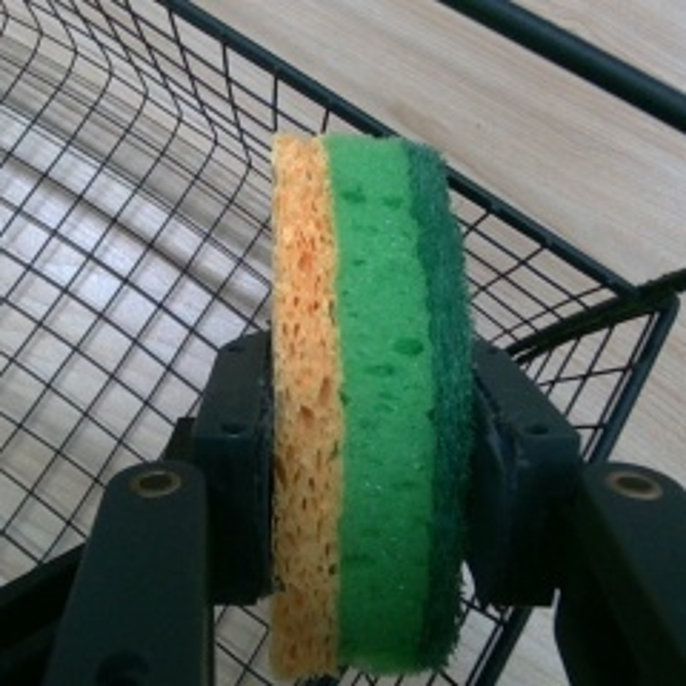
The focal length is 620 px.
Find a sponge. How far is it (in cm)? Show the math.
Position in the image: (373, 321)
Edges: (275, 405), (470, 405)
Span in the image = 470 - 275 = 195 px
True span ~ 2.4 cm
Depth = focal length * true span / span in the image = 620 * 2.4 / 195 = 7.6 cm
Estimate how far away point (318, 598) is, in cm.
7.5
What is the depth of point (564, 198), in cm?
20.3
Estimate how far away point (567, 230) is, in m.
0.201
